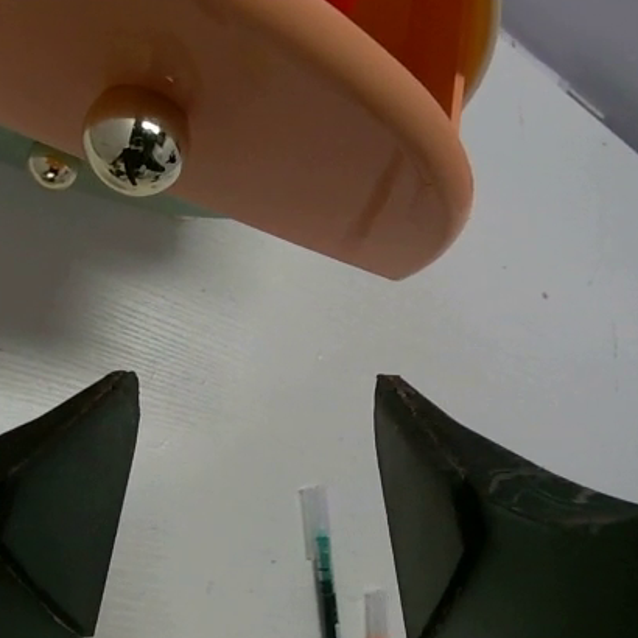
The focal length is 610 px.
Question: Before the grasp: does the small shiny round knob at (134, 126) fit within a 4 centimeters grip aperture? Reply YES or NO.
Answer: YES

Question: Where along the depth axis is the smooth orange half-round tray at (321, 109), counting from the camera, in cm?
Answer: Measured from the camera, the smooth orange half-round tray at (321, 109) is 12.6 centimeters away.

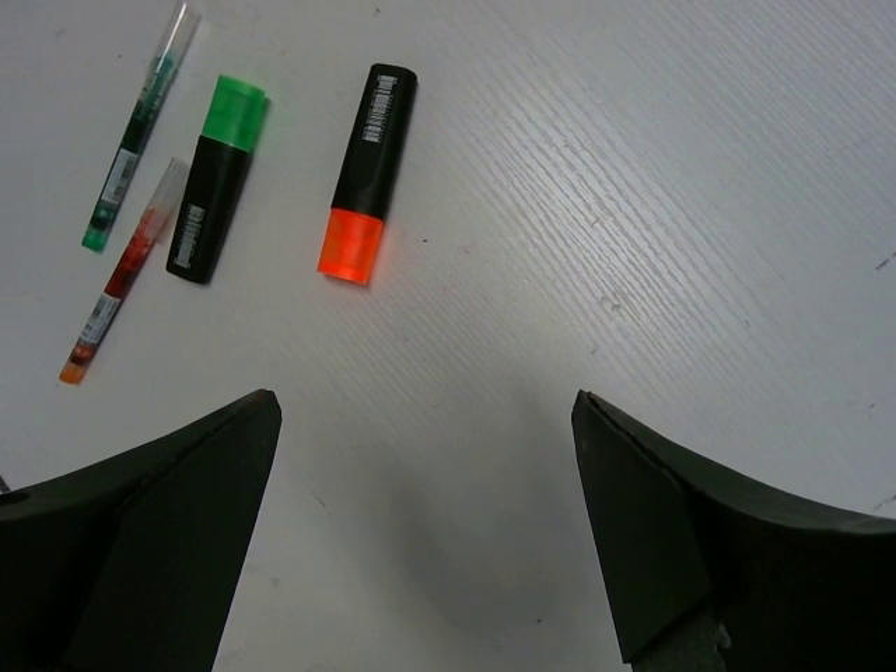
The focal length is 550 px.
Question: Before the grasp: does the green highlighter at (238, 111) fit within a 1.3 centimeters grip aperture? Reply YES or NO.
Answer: NO

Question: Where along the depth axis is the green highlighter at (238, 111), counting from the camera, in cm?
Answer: Measured from the camera, the green highlighter at (238, 111) is 27.4 centimeters away.

